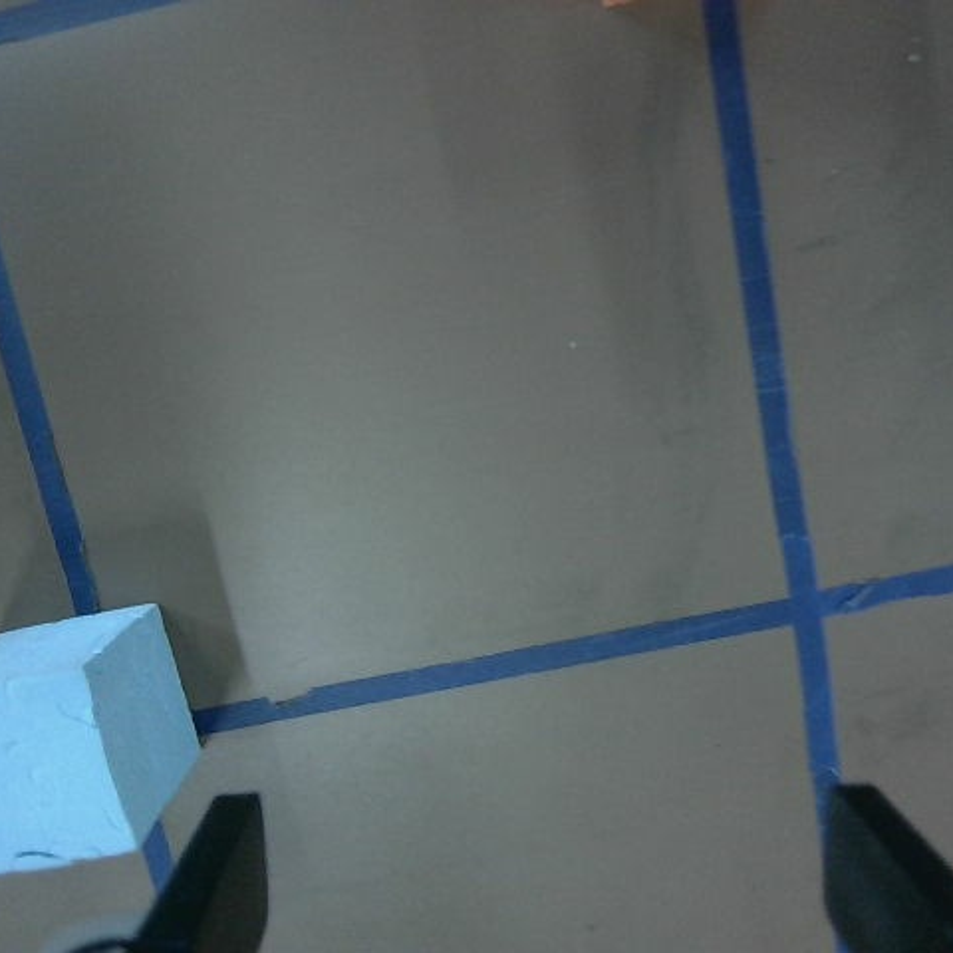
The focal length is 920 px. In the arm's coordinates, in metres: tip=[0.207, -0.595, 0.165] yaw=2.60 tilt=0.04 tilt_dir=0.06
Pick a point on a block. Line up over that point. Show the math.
Block: pixel (54, 743)
Where the gripper would land: (522, 581)
Offset right in the picture: about -0.138 m
Offset up in the picture: about -0.032 m
Picture right, in the arm's axes = (cos(yaw), sin(yaw)) = (cos(2.60), sin(2.60)) = (-0.857, 0.516)
Picture up, in the arm's axes = (-sin(yaw), cos(yaw)) = (-0.516, -0.857)
Move = offset right * picture right + offset up * picture up = -0.138 * (-0.857, 0.516) + (-0.032) * (-0.516, -0.857) = (0.135, -0.044) m
Goal = tip + move = (0.207, -0.595) + (0.135, -0.044) = (0.342, -0.639) m
Length of the move = sqrt(0.135^2 + (-0.044)^2) = 0.142 m
Lined up already (within 0.02 m)? 0.142 >= 0.02, so no
